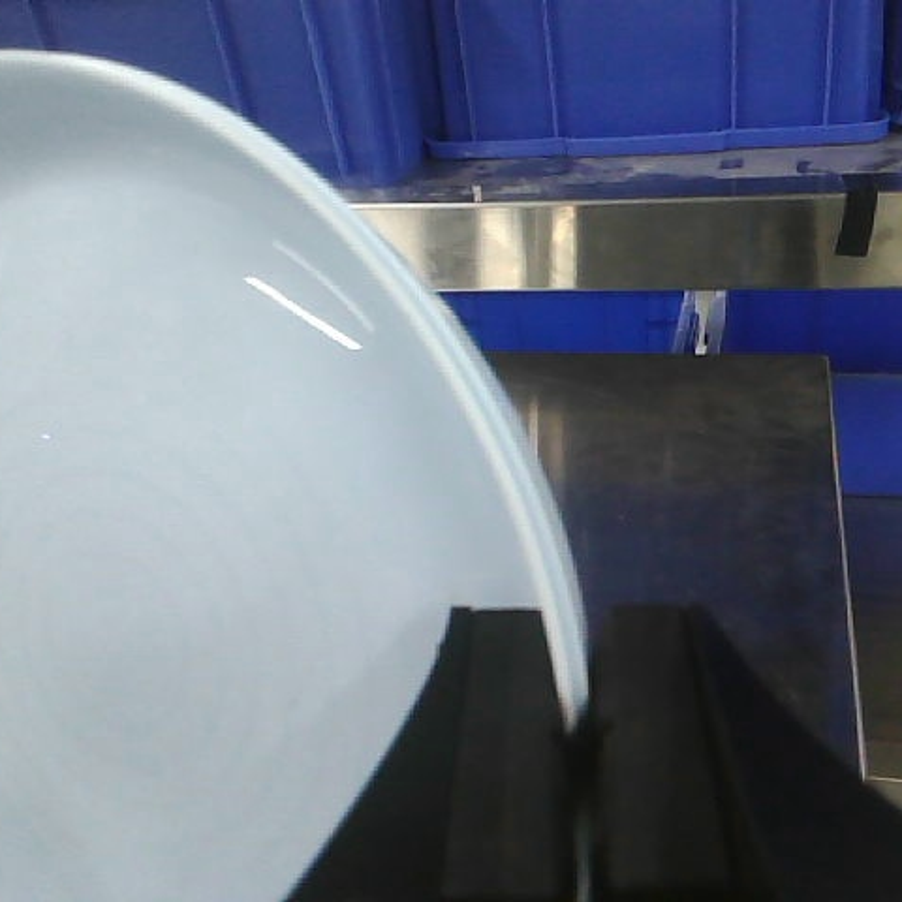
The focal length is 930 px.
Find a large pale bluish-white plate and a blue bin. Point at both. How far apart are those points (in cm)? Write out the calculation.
Large pale bluish-white plate: pixel (254, 461), depth ≈ 14.2 cm
Blue bin: pixel (542, 76), depth ≈ 70.7 cm
Offset across the image ≈ 26.7 cm
Depth offset = 70.7 − 14.2 = 56.5 cm
Total distance = √(offset across the image² + depth offset²) = √(26.7² + 56.5²) = 62.5 cm
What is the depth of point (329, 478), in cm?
13.9
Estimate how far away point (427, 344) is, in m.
0.11
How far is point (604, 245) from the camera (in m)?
0.57
